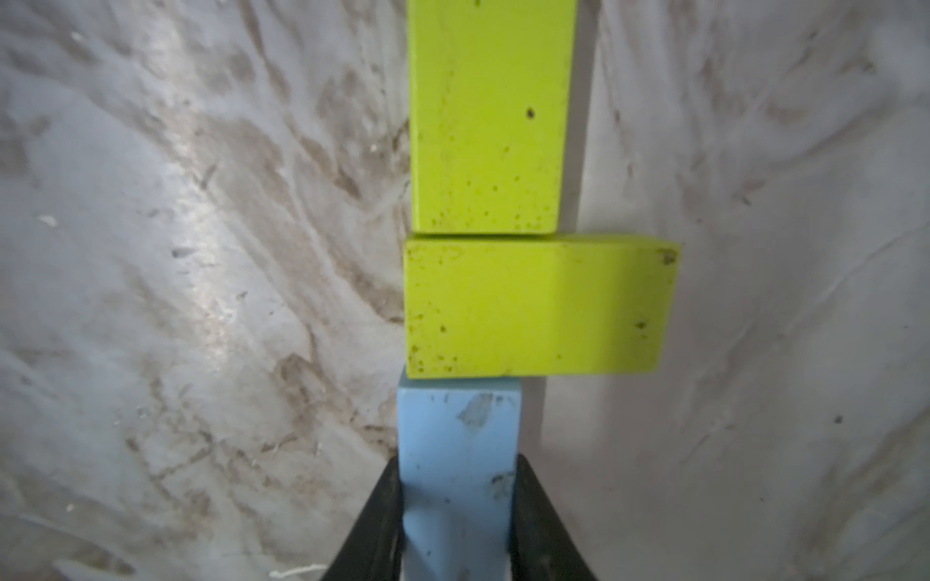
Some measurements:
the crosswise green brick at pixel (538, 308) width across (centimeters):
3.0
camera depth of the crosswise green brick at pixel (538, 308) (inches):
2.8
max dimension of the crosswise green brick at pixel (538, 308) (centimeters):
5.9
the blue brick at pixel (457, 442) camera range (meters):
0.076
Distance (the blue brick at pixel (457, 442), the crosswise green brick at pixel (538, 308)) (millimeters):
35
